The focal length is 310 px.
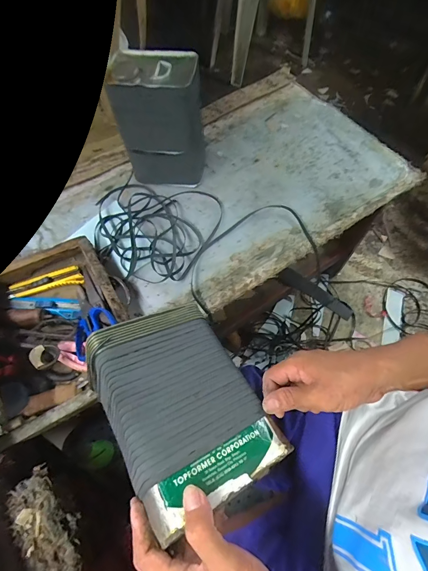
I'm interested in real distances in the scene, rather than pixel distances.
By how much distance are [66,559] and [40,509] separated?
6.8 cm

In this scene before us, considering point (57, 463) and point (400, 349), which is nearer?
point (400, 349)

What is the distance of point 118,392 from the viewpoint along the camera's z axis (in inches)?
13.01

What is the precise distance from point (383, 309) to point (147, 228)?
87.8 centimetres

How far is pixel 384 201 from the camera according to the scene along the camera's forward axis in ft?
2.290

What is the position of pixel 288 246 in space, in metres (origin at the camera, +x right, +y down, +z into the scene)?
(0.158, -0.083, 0.652)

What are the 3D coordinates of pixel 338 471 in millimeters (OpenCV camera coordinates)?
(163, 243, 400)

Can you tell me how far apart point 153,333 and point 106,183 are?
18.83 inches

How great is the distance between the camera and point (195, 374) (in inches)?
14.27

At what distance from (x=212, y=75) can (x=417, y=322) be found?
1525mm

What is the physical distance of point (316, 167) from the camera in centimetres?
74.8

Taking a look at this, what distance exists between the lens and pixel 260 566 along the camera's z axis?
0.265m

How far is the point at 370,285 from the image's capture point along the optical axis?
112.0 centimetres

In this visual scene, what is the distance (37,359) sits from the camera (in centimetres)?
48.0

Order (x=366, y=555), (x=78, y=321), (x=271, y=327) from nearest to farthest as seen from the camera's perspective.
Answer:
1. (x=366, y=555)
2. (x=78, y=321)
3. (x=271, y=327)

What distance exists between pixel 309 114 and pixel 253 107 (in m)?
0.154

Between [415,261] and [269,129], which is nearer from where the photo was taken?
[269,129]

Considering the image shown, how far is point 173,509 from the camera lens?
272 millimetres

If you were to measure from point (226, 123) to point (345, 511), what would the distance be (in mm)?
855

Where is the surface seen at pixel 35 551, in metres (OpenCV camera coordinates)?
(-0.213, 0.317, 0.366)

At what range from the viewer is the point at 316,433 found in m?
0.410

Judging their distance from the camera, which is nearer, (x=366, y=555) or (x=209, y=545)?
(x=209, y=545)

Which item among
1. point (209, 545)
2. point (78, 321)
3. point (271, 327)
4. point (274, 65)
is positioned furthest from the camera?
point (274, 65)
